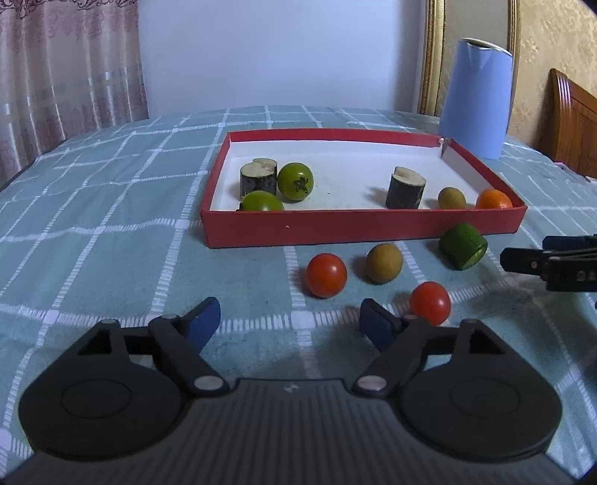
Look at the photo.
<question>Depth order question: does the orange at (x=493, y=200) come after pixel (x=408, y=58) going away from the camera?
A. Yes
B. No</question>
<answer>B</answer>
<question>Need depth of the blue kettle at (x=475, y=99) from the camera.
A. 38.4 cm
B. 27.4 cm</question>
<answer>A</answer>
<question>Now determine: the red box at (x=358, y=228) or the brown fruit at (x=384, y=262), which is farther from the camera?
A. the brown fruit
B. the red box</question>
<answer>B</answer>
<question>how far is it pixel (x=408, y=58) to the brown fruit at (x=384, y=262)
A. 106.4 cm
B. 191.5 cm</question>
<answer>A</answer>
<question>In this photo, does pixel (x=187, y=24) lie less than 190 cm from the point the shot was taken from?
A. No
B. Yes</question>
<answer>B</answer>
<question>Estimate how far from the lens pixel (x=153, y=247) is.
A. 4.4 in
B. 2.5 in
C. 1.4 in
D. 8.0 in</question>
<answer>D</answer>
